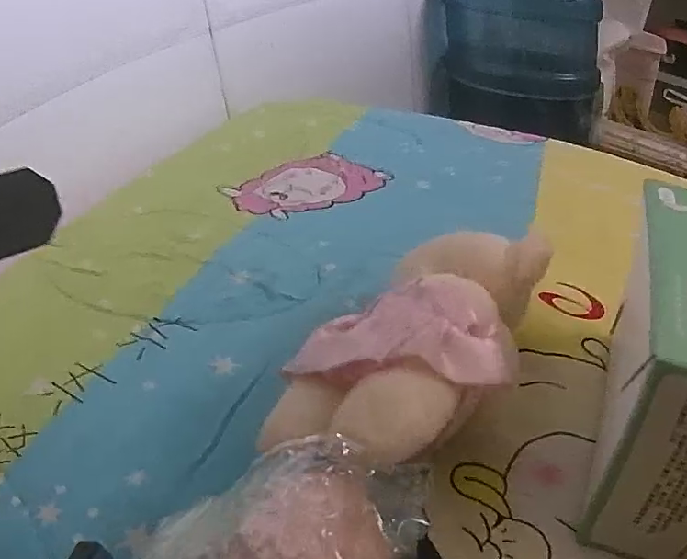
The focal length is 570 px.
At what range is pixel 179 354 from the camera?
7.86 inches

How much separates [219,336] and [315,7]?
1.511 feet

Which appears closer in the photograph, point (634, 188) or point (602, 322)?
point (602, 322)

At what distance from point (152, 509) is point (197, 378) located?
54 mm

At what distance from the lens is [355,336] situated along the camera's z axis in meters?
0.143

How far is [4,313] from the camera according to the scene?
23.5cm

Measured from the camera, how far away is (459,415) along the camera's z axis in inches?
5.14

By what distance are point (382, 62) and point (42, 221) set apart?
26.62 inches

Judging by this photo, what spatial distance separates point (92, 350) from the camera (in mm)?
205

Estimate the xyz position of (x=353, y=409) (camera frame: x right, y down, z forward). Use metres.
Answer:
(0.002, 0.029, 0.125)

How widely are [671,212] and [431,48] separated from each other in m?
0.819

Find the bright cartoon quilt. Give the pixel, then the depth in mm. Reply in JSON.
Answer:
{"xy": [99, 420], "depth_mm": 174}

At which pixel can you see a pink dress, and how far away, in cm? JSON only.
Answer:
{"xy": [411, 328], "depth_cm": 13.7}

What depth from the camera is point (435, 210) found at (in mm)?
276

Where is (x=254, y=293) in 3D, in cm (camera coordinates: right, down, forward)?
(-3.6, 0.6, 22.7)

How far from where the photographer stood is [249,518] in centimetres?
10.1

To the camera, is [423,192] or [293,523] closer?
[293,523]

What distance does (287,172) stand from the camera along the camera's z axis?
32.7cm

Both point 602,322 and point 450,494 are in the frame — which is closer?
point 450,494
